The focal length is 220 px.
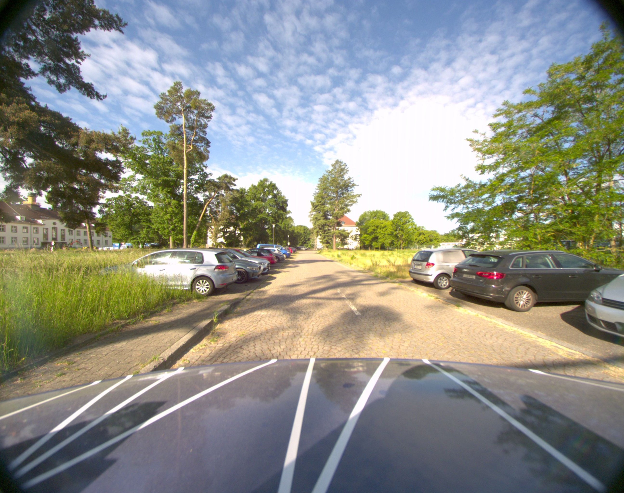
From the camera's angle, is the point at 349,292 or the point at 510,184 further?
the point at 510,184

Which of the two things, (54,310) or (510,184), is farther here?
(510,184)

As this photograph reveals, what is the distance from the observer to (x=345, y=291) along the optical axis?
8.28 m

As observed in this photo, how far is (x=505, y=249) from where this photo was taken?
8.97 metres

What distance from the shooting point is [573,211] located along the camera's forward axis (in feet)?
27.4

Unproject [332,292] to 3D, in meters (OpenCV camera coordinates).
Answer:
(0.70, 1.57, 7.90)

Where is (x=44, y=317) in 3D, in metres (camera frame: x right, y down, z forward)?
(-3.96, 1.01, 3.23)

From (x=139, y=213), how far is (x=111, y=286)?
3108 inches

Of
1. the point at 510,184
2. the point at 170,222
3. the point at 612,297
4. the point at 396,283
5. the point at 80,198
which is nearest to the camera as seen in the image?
the point at 612,297

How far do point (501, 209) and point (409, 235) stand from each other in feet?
163

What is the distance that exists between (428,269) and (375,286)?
2.32 metres

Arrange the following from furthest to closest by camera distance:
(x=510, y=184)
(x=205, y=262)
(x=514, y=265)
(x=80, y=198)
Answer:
(x=510, y=184), (x=80, y=198), (x=205, y=262), (x=514, y=265)

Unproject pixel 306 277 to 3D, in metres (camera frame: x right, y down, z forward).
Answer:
(-0.38, 1.55, 11.73)

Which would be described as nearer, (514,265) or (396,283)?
(514,265)

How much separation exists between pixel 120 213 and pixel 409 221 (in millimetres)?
82771

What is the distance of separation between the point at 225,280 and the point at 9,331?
419cm

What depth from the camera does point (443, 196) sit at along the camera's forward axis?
11.5 metres

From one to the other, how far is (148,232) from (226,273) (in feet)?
255

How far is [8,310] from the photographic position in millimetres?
3076

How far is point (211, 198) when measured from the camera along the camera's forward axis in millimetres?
51732

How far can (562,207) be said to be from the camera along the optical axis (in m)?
8.96

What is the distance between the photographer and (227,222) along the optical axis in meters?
54.7

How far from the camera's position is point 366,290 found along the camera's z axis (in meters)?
8.36
